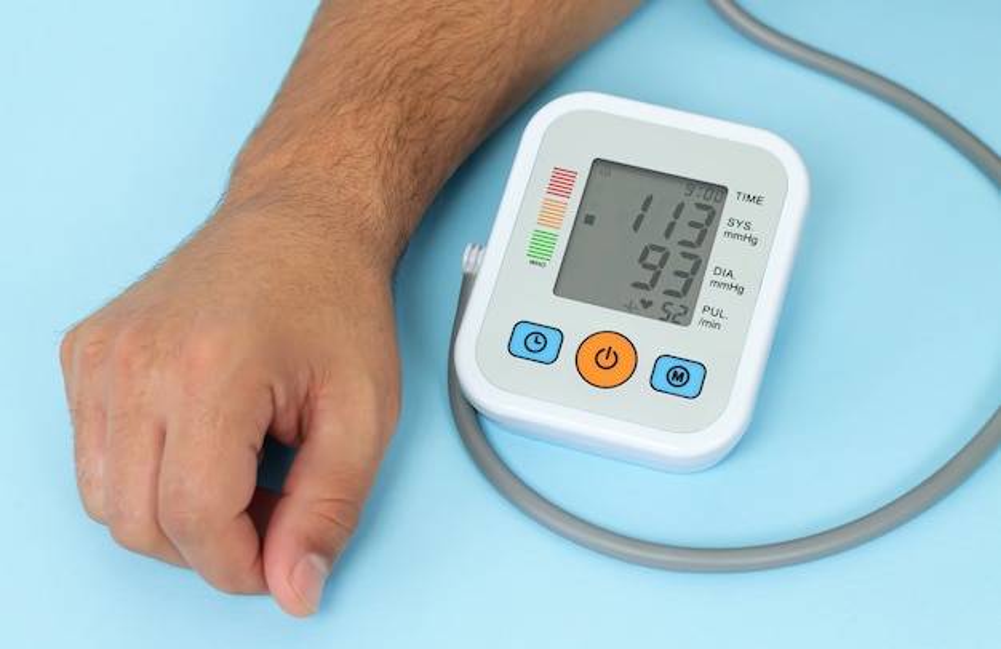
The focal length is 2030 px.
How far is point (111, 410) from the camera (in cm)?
66.8
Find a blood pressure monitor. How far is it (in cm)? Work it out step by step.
Pixel: (634, 282)
Endpoints: (563, 441), (701, 119)
Size in the image = √((701 - 563)² + (441 - 119)²) = 350 px
True size ≈ 12.2 cm
Distance = focal length · true size / size in the image = 2030 · 12.2 / 350 = 70.8 cm
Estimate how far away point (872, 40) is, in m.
0.79
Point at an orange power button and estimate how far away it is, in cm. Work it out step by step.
Pixel: (606, 358)
Endpoints: (578, 360), (635, 357)
Size in the image = √((635 - 578)² + (360 - 357)²) = 57 px
True size ≈ 2.0 cm
Distance = focal length · true size / size in the image = 2030 · 2.0 / 57 = 71.2 cm
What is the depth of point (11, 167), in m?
0.81
